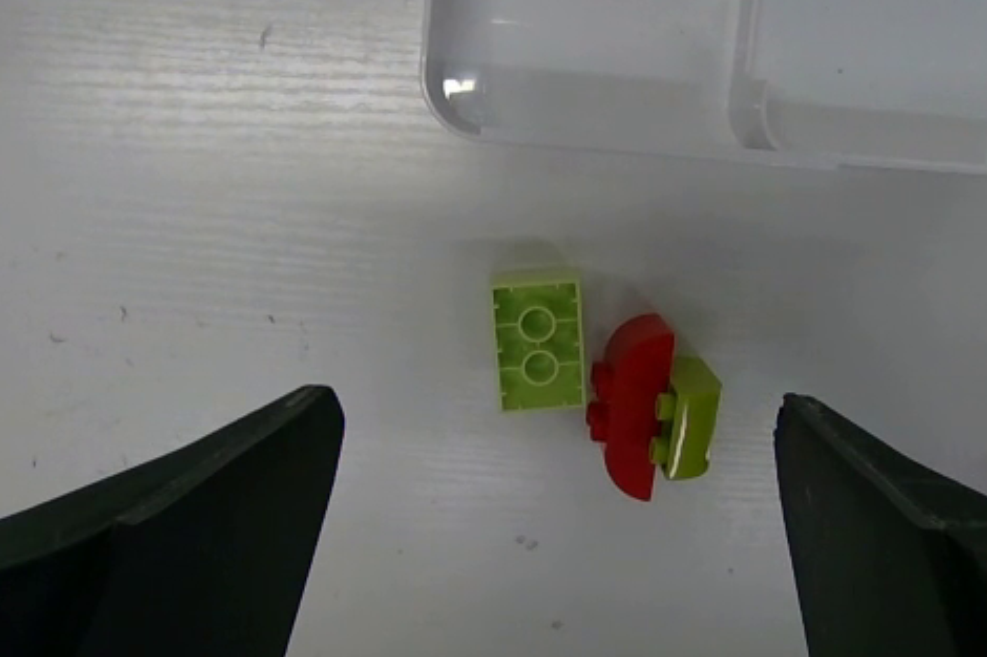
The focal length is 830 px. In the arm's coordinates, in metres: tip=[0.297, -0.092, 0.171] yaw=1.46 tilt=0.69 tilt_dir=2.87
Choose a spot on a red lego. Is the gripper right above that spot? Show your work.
Red lego: pixel (631, 376)
Where the gripper would land: (514, 284)
Gap right in the picture ≈ 0.040 m
Gap up in the picture ≈ -0.031 m
Picture right, in the arm's axes = (cos(yaw), sin(yaw)) = (cos(1.46), sin(1.46)) = (0.111, 0.994)
Picture up, in the arm's axes = (-sin(yaw), cos(yaw)) = (-0.994, 0.111)
Move = gap right × picture right + gap up × picture up = 0.040 × (0.111, 0.994) + (-0.031) × (-0.994, 0.111) = (0.035, 0.036) m
Goal = tip + move = (0.297, -0.092) + (0.035, 0.036) = (0.332, -0.056) m
Length of the move = √(0.035² + 0.036²) = 0.050 m
Lined up (within 0.02 m)? 0.050 ≥ 0.02, so no
